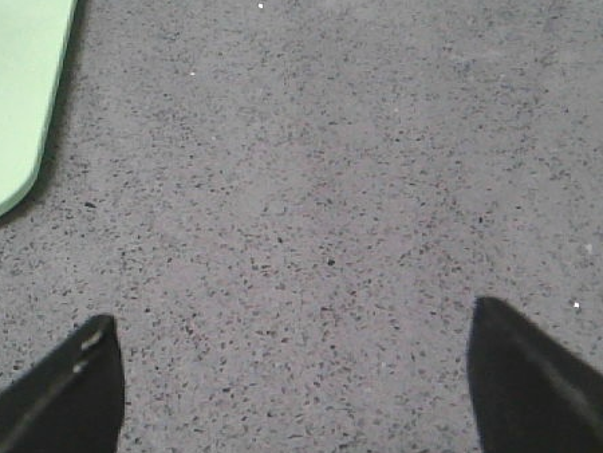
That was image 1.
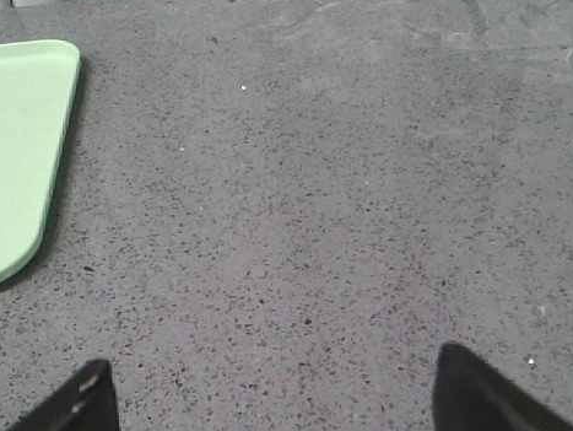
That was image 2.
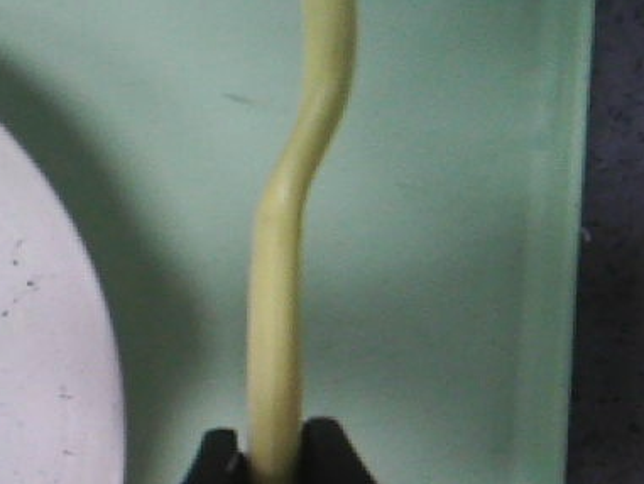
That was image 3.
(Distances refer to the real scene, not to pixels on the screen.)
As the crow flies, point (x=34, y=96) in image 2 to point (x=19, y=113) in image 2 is 0.9 in.
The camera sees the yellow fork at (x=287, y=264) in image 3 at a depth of 4.3 in.
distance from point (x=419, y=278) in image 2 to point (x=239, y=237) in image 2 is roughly 4.0 in
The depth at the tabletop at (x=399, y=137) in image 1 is 13.8 in.
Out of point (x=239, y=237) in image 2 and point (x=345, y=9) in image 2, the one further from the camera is point (x=345, y=9) in image 2.
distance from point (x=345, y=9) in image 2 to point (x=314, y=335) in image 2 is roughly 13.8 in
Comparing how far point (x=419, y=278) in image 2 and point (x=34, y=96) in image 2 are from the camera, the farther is point (x=34, y=96) in image 2.
